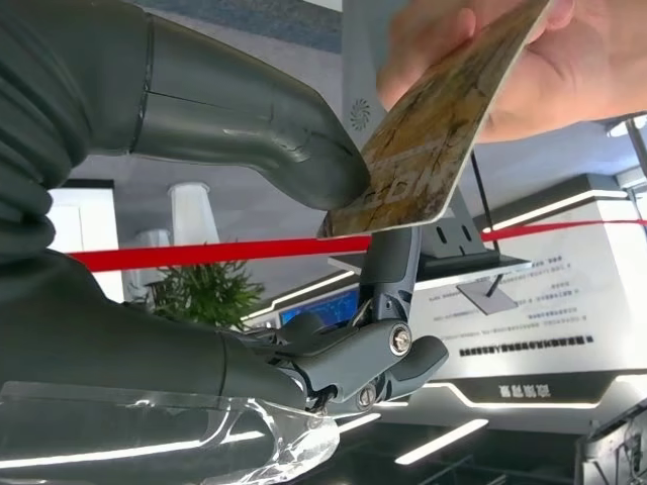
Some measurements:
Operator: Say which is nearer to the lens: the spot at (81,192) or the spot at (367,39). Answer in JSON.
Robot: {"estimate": "spot at (367,39)"}
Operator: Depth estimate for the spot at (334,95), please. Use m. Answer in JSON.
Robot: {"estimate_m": 1.78}
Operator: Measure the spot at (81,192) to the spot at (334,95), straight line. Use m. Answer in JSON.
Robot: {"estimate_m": 1.29}
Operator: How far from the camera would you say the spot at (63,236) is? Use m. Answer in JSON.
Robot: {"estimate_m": 2.04}
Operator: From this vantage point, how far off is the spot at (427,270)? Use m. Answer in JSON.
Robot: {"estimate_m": 0.84}
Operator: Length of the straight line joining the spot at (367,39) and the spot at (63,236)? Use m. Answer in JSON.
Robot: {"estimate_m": 1.68}
